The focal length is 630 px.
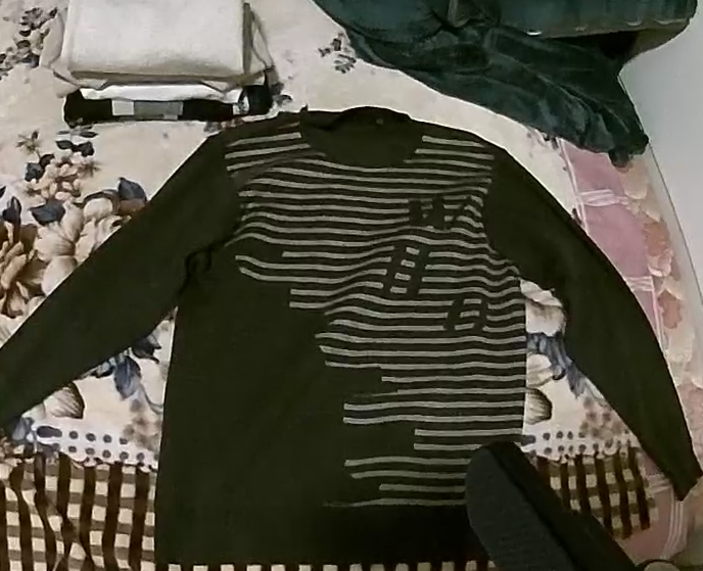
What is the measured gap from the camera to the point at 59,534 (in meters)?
0.565

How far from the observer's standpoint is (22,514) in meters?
0.568

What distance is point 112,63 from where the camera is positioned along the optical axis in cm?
72.4

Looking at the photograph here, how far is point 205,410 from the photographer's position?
0.654 meters

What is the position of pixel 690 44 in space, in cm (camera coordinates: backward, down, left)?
(-88.4, -37.9, -58.9)

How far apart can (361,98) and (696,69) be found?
0.569 metres

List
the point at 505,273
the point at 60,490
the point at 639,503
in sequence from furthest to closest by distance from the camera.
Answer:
the point at 505,273 → the point at 639,503 → the point at 60,490

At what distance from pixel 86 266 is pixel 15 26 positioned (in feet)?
1.630

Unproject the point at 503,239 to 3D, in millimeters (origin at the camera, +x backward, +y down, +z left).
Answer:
(-832, -60, -208)

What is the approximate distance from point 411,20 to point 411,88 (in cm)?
10.7

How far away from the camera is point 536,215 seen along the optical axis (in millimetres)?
852

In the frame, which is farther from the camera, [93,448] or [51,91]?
[51,91]

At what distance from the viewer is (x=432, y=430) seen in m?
0.697

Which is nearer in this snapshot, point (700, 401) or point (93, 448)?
point (93, 448)

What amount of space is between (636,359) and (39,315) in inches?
29.90

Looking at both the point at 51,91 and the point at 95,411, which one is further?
the point at 51,91

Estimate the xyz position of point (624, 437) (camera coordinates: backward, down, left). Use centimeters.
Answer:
(-74.4, 19.4, -36.2)

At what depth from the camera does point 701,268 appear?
0.877 meters

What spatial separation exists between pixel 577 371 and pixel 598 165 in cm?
35.7

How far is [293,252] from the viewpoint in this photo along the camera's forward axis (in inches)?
30.13

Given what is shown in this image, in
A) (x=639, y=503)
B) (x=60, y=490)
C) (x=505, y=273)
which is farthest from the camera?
(x=505, y=273)

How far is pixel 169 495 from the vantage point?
23.73 inches

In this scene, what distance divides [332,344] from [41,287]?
35.6 centimetres
